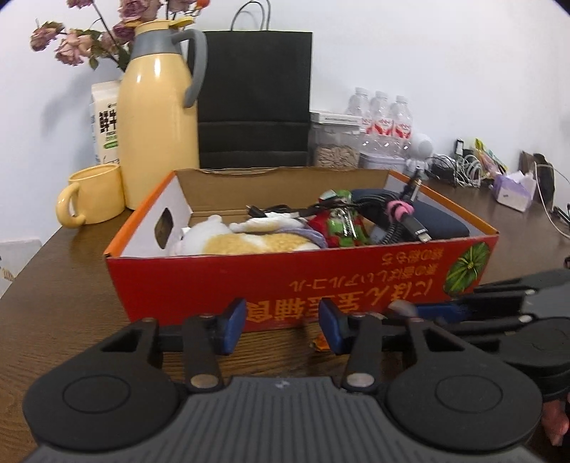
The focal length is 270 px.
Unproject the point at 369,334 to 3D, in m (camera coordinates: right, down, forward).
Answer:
(0.030, 0.033, 0.084)

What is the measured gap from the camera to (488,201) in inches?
22.14

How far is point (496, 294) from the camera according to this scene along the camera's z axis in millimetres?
138

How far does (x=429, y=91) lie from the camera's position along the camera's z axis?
24.97 inches

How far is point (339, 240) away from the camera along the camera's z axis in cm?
22.5

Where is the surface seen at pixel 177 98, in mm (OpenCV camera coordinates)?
(-158, -208, 335)

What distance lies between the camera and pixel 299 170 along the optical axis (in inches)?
14.23

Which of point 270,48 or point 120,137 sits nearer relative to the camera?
point 120,137

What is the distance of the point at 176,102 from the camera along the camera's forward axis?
1.104 ft

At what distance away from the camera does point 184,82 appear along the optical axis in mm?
335

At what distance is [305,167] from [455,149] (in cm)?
69.6

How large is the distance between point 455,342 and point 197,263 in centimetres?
13.5

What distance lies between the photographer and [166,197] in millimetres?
279

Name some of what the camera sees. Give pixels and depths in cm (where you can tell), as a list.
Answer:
- black paper bag (255,100): 48.2 cm
- seed jar (335,150): 54.2 cm
- yellow jug (160,125): 33.9 cm
- tissue pack (513,189)
- plush toy (228,242): 18.7 cm
- milk carton (105,121): 37.2 cm

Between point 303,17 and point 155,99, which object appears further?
point 303,17

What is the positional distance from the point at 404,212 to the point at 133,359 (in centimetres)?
20.2

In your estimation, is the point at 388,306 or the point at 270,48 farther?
the point at 270,48

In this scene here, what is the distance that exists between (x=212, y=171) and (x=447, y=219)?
0.283 metres
